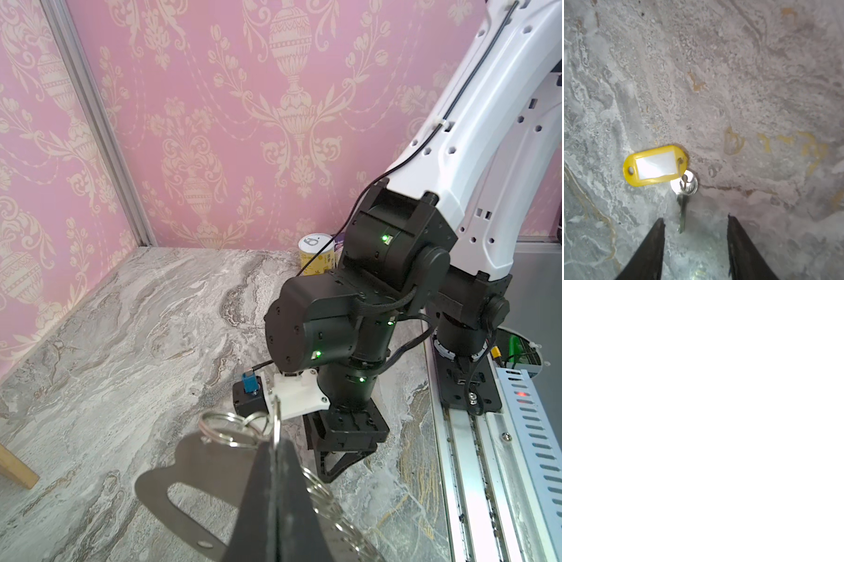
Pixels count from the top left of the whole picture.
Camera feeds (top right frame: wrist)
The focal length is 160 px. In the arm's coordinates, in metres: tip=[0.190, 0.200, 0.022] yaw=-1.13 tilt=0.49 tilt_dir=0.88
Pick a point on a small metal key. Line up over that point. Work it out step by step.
Small metal key: pixel (683, 198)
Spot straight below the gripper: (697, 214)
Error right in the picture ≈ -0.011 m
Error up in the picture ≈ 0.010 m
Picture right, in the arm's axes = (cos(yaw), sin(yaw)) = (cos(-1.13), sin(-1.13)) = (0.427, -0.904)
Picture up, in the arm's axes = (-sin(yaw), cos(yaw)) = (0.904, 0.427)
Move = error right × picture right + error up × picture up = -0.011 × (0.427, -0.904) + 0.010 × (0.904, 0.427) = (0.004, 0.014) m
Goal = tip + move = (0.190, 0.200) + (0.004, 0.014) = (0.194, 0.214) m
Length of the move = √(0.004² + 0.014²) = 0.015 m
Lined up before moving (within 0.02 m)? 0.015 < 0.02, so yes
